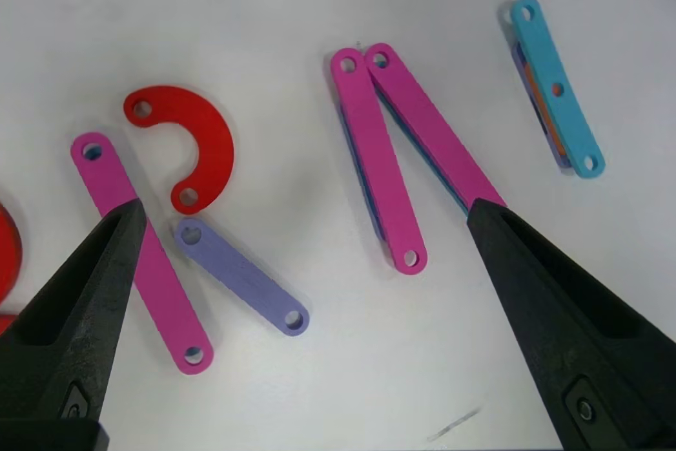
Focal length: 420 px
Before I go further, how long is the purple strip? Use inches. roughly 3 inches
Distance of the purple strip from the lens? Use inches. roughly 9 inches
